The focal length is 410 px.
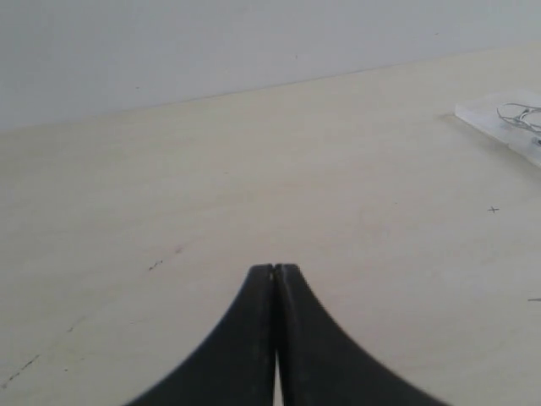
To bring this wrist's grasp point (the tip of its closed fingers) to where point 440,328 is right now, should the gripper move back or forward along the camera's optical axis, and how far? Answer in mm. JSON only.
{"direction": "forward", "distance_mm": 182}

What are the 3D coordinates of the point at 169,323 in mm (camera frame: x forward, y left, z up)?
(322, 77, -108)

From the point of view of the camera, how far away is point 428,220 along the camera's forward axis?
1.300ft

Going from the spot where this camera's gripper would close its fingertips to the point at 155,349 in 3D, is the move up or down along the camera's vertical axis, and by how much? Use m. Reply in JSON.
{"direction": "down", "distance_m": 0.089}

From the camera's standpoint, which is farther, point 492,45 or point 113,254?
point 492,45

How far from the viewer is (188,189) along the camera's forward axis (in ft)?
1.535

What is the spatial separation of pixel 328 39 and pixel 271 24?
0.321 feet

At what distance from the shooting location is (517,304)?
1.031ft

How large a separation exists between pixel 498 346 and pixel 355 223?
6.00 inches

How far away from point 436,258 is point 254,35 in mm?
435

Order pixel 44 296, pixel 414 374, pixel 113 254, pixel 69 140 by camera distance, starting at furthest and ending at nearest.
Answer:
pixel 69 140, pixel 113 254, pixel 44 296, pixel 414 374

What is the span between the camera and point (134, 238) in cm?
40.6

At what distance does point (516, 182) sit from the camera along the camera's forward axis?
43.3cm

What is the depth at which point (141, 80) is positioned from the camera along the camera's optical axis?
24.86 inches

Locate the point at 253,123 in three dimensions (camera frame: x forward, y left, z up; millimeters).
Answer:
(587, 22, 85)

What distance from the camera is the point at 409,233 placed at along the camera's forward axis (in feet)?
1.257

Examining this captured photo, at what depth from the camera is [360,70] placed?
0.714 meters

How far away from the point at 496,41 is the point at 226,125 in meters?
0.522

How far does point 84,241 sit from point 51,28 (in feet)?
1.070

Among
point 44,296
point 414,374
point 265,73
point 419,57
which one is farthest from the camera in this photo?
point 419,57

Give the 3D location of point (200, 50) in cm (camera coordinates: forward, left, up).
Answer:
(62.8, 10.2, 20.1)

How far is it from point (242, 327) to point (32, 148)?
1.947ft

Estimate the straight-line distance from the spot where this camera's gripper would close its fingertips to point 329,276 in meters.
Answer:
0.238

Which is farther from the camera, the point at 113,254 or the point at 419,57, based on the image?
the point at 419,57

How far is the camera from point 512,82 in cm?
63.1

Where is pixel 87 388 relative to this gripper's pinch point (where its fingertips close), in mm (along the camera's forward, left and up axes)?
(165, 124, -107)
